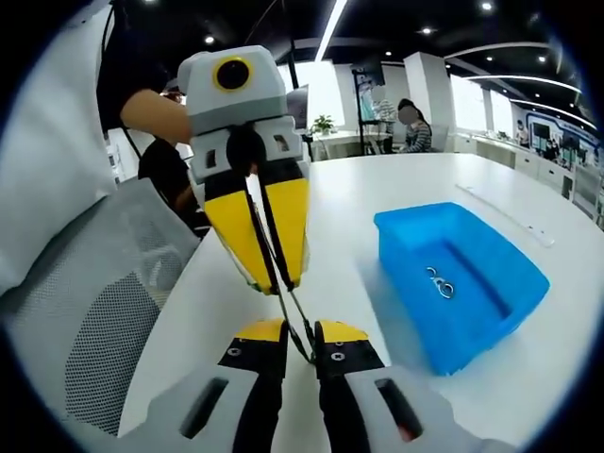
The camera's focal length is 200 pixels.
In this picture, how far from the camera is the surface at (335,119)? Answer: The camera sees the surface at (335,119) at a depth of 389.9 cm.
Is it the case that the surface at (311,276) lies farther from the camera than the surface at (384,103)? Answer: No.
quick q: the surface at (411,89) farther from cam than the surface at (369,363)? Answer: Yes.
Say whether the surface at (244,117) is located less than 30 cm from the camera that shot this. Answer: Yes.
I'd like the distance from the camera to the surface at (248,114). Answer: The estimated depth of the surface at (248,114) from the camera is 12.7 cm.
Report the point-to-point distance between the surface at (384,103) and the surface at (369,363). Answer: The 3D distance between the surface at (384,103) and the surface at (369,363) comes to 259.7 cm.
